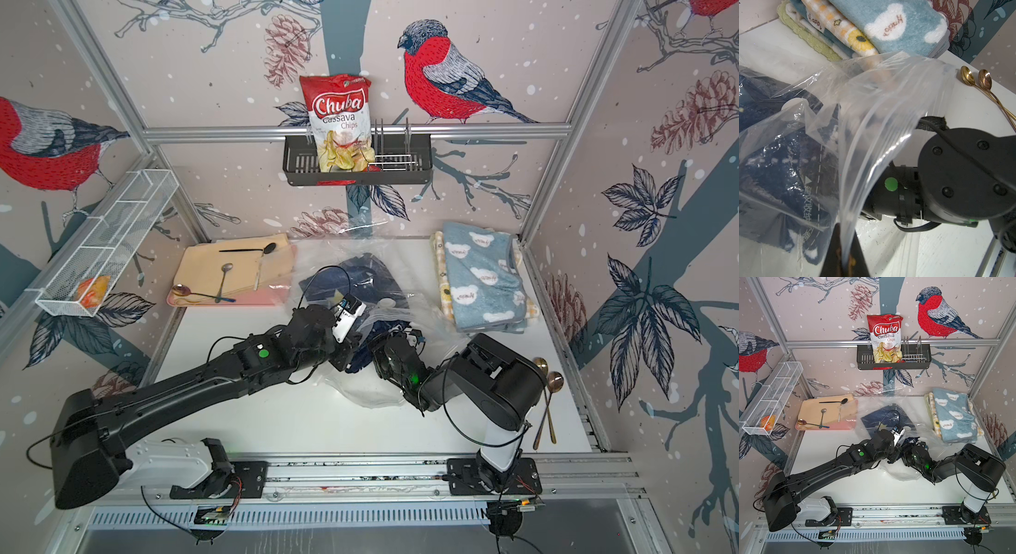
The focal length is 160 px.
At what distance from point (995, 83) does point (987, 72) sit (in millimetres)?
45

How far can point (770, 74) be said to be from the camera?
32.8 centimetres

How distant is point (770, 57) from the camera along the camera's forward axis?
13.78 inches

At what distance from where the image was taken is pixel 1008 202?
0.349ft

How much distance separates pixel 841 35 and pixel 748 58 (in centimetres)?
24.0

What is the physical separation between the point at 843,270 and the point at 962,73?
523mm

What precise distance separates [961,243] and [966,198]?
25.1 centimetres

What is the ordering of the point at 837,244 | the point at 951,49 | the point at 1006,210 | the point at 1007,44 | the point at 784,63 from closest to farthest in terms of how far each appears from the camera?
1. the point at 837,244
2. the point at 1006,210
3. the point at 784,63
4. the point at 1007,44
5. the point at 951,49

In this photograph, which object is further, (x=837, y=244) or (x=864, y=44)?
(x=864, y=44)

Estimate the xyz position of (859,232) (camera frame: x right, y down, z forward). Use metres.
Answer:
(-0.030, 0.141, 0.261)

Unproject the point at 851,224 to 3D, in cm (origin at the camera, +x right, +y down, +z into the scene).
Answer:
(-1.4, 4.1, 8.2)

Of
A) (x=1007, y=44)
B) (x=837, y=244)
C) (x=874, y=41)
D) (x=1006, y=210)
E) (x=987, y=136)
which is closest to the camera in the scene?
(x=837, y=244)

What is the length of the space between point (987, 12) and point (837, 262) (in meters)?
0.652

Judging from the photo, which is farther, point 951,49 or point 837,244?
point 951,49

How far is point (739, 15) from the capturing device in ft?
1.199

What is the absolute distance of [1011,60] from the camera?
21.68 inches

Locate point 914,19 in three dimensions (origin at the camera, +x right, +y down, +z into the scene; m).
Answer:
(0.065, -0.207, 0.320)

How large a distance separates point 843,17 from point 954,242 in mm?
424

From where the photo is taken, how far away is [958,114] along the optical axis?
434 mm

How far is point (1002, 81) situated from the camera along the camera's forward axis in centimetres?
59.1

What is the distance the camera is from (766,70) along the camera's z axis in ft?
1.088

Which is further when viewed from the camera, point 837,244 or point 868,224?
point 868,224

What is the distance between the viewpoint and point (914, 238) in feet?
0.932
